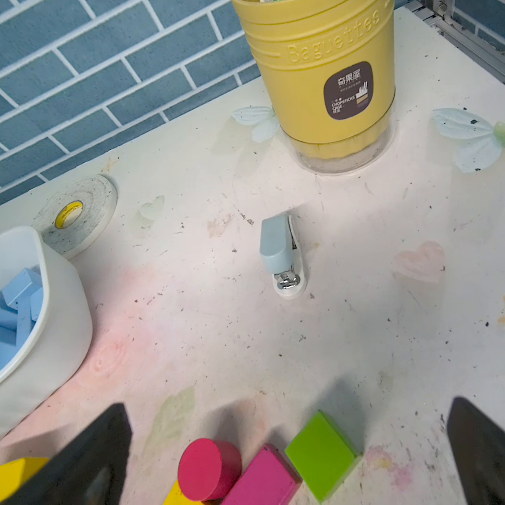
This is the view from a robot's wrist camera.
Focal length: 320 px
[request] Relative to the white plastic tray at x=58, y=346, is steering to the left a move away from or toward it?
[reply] toward
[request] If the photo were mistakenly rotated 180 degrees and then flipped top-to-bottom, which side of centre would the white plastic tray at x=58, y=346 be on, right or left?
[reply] right
